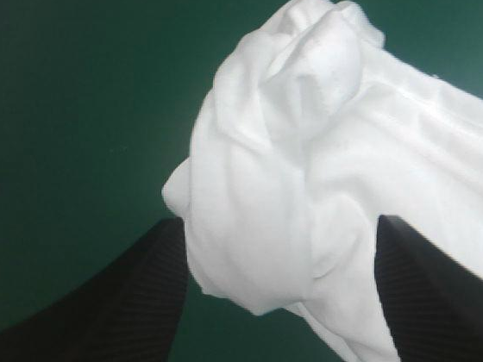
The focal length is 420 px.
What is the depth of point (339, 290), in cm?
21.8
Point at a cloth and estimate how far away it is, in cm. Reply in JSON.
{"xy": [322, 135], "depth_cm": 22.4}
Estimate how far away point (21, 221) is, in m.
0.34
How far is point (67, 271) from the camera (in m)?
0.32
